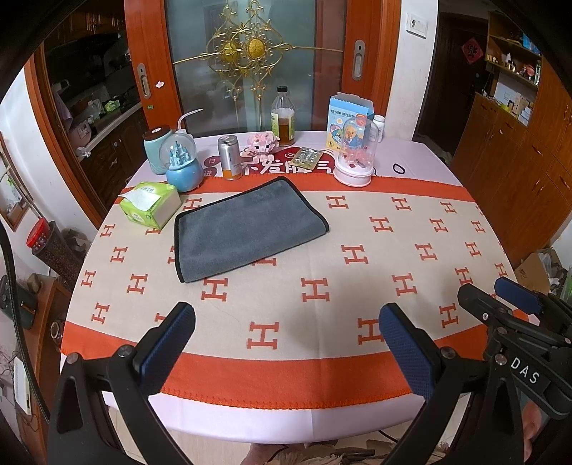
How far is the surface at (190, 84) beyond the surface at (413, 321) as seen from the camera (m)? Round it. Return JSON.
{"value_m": 0.28}
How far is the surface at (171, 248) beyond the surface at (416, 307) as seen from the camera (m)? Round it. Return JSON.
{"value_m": 0.08}
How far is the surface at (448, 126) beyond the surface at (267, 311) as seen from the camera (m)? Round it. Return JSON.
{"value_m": 1.71}
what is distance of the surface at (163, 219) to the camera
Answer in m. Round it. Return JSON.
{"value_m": 0.44}
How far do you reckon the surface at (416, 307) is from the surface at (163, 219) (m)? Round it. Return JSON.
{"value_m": 0.55}
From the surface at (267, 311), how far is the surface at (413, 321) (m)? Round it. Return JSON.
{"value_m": 0.25}
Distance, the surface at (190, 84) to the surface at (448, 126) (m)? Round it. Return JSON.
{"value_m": 3.10}
